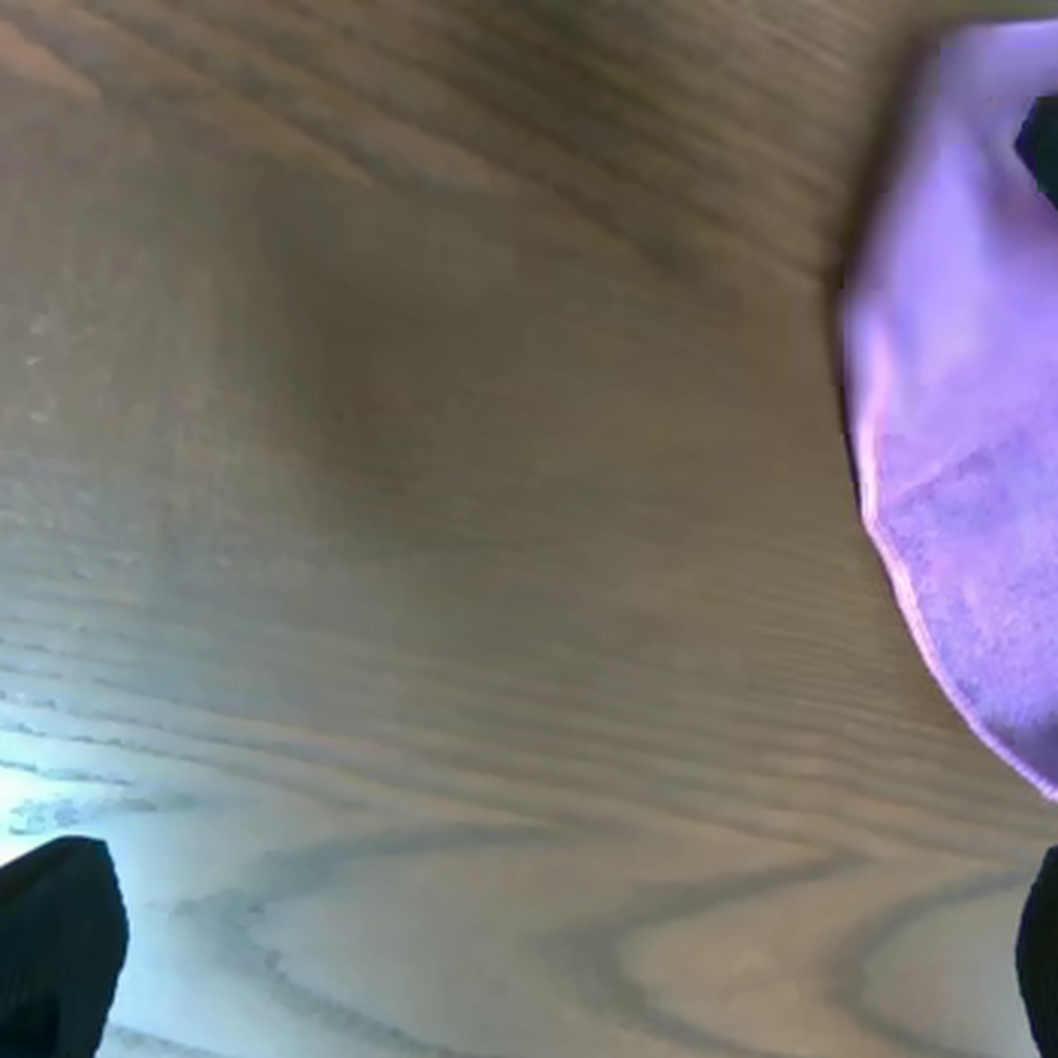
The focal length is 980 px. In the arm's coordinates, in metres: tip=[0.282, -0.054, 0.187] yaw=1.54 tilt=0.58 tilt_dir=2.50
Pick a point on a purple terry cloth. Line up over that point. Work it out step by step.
Purple terry cloth: pixel (987, 327)
Spot straight below the gripper: (315, 667)
Offset right in the image ≈ 0.229 m
Offset up in the image ≈ 0.115 m
Image right, in the arm's axes = (cos(yaw), sin(yaw)) = (cos(1.54), sin(1.54)) = (0.031, 1.000)
Image up, in the arm's axes = (-sin(yaw), cos(yaw)) = (-1.000, 0.031)
Move = offset right × image right + offset up × image up = 0.229 × (0.031, 1.000) + 0.115 × (-1.000, 0.031) = (-0.108, 0.233) m
New position = tip + move = (0.282, -0.054) + (-0.108, 0.233) = (0.174, 0.179) m
Length of the move = √((-0.108)² + 0.233²) = 0.257 m
Lined up to begin with (within 0.02 m)? 0.257 ≥ 0.02, so no
